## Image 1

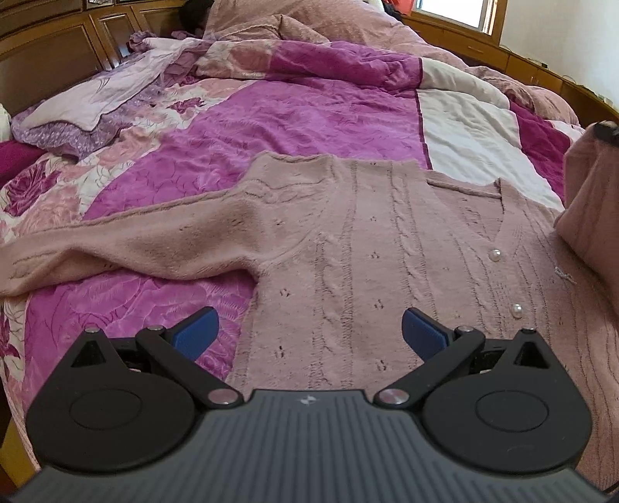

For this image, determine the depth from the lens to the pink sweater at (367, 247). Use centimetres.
25.6
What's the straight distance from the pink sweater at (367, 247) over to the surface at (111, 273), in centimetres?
23.5
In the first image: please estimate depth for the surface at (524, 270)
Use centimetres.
24.4
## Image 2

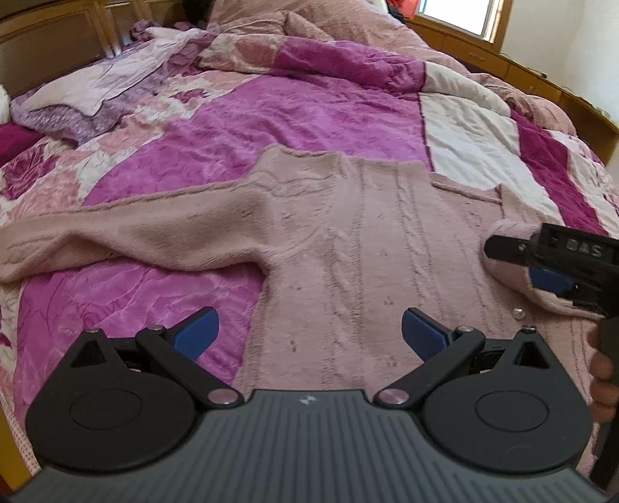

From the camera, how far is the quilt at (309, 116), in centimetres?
44.8
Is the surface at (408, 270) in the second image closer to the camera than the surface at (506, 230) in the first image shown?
yes
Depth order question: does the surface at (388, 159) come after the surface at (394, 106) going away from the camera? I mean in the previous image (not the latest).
no
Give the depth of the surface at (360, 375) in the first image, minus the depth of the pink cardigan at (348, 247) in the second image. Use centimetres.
-7.3
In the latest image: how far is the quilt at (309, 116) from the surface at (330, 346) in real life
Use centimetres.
38.5
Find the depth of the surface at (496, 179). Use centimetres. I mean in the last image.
41.6
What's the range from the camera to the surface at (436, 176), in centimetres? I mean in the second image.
37.4
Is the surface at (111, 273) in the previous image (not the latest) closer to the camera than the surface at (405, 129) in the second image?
yes
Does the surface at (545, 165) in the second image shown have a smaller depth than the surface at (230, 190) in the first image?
no
